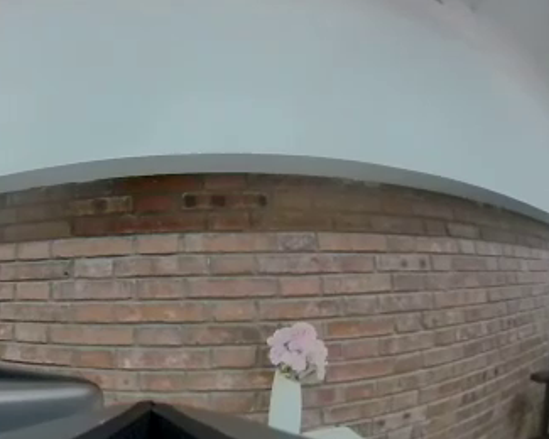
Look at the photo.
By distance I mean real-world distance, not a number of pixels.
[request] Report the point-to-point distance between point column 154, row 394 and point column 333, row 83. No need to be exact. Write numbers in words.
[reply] ninety-four centimetres
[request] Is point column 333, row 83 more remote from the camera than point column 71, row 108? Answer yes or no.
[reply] yes
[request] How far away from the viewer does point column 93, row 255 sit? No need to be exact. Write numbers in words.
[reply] fifty-one centimetres
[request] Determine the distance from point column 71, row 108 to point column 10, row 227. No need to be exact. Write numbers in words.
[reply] thirty-seven centimetres
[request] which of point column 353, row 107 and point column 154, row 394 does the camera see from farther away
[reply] point column 353, row 107
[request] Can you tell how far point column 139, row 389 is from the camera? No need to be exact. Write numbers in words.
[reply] forty-five centimetres
